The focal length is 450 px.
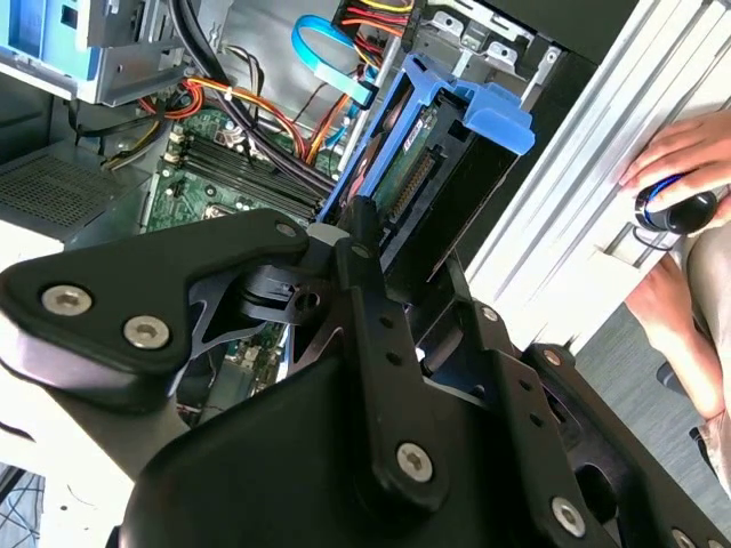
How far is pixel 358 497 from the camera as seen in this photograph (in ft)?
0.21

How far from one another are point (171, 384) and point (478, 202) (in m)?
0.10

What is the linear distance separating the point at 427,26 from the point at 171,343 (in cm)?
24.3

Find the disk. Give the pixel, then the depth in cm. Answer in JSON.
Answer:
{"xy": [451, 153], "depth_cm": 12.7}

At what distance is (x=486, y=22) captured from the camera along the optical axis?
0.23 meters

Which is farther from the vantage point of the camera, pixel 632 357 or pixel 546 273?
pixel 632 357

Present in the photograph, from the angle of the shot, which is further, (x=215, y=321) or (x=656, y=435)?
(x=656, y=435)

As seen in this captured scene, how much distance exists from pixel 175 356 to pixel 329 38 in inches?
15.13

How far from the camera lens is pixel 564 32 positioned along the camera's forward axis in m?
0.23

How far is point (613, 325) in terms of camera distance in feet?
5.23

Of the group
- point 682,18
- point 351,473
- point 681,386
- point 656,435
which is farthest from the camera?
point 656,435

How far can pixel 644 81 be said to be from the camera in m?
0.41

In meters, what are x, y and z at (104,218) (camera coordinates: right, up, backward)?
(-0.212, 0.043, -0.367)

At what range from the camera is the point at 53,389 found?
65mm

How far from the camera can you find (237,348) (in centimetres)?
51.0

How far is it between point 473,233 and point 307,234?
7.44 inches

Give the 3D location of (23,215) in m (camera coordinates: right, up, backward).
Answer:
(-0.242, 0.040, -0.317)

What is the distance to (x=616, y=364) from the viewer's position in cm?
168.1
